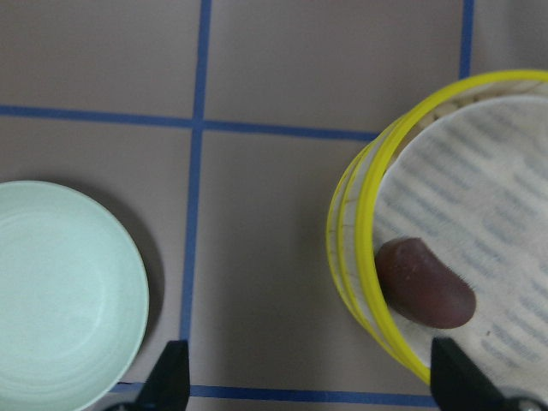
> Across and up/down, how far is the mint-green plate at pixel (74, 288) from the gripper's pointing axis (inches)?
You'd move 7.5in left and 1.4in down.
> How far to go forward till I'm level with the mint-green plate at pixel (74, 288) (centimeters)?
I'd say 18.6cm.
